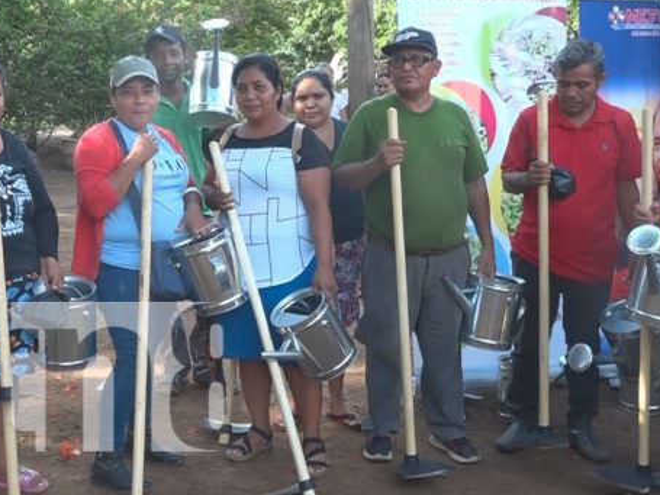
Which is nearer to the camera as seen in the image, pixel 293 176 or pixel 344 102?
pixel 293 176

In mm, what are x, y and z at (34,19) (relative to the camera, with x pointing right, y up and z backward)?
(-6792, 5232, -22928)

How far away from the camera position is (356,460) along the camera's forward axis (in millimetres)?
5316

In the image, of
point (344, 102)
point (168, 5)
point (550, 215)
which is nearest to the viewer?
point (550, 215)

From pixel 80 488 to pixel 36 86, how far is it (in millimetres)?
19579

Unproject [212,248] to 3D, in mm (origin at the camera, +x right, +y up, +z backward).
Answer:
(-520, -6, -4451)

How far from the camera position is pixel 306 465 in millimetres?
4923

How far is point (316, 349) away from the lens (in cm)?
460

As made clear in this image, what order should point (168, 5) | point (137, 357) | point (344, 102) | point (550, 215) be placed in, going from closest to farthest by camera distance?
1. point (137, 357)
2. point (550, 215)
3. point (344, 102)
4. point (168, 5)

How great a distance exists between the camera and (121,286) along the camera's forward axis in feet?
15.0

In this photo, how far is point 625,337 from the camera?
505 cm

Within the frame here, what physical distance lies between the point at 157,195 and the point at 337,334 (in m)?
1.05

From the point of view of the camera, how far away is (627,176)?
518 cm

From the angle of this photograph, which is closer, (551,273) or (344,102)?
(551,273)

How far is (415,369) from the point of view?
20.8ft

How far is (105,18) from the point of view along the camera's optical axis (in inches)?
953

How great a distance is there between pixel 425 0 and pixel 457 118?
125 cm

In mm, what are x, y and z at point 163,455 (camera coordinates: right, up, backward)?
(-860, -1070, -5156)

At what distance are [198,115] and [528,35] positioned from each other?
2079 mm

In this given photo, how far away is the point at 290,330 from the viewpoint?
4.55 m

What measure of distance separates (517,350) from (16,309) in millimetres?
2736

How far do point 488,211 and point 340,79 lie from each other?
47.7ft

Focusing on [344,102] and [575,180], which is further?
[344,102]
